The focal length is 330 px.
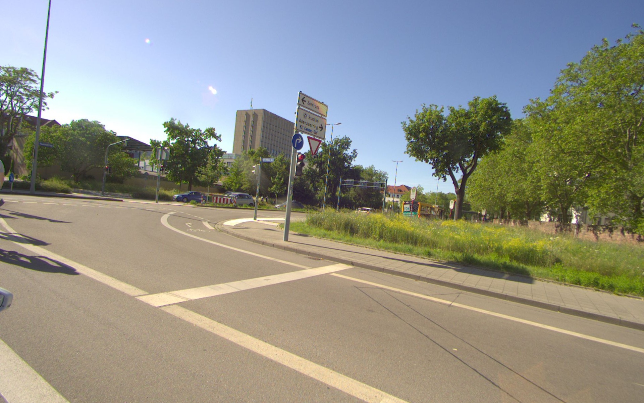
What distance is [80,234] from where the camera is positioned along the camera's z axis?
9.02m

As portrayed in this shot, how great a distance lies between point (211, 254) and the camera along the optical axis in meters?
8.69

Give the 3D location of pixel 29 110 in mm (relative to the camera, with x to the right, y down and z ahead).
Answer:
(-45786, -14984, 51585)

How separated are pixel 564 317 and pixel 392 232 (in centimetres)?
760

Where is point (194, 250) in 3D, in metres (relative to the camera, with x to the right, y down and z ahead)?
(-3.52, 1.03, 9.03)

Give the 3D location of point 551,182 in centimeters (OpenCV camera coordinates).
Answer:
(2424, -287, 3524)

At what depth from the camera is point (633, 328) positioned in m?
6.47

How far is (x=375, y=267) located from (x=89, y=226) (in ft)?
30.0

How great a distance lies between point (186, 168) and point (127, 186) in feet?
26.9

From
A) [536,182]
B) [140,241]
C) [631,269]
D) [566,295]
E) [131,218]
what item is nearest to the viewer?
[566,295]

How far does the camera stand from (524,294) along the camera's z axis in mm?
7844

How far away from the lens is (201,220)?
1665 centimetres

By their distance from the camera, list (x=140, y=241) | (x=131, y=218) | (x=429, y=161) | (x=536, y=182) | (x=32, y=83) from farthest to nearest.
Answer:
(x=32, y=83)
(x=536, y=182)
(x=429, y=161)
(x=131, y=218)
(x=140, y=241)

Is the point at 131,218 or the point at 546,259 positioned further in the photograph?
the point at 131,218

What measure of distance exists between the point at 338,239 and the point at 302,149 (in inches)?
152

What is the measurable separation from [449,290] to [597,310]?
9.84 feet

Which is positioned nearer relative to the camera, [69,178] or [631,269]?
[631,269]

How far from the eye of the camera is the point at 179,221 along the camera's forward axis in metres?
15.3

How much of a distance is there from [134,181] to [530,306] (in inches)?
2431

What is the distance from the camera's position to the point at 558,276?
9776mm

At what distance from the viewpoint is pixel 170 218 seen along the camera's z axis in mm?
15913

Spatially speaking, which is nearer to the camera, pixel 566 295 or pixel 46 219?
pixel 566 295

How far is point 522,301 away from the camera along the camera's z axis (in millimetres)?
7446
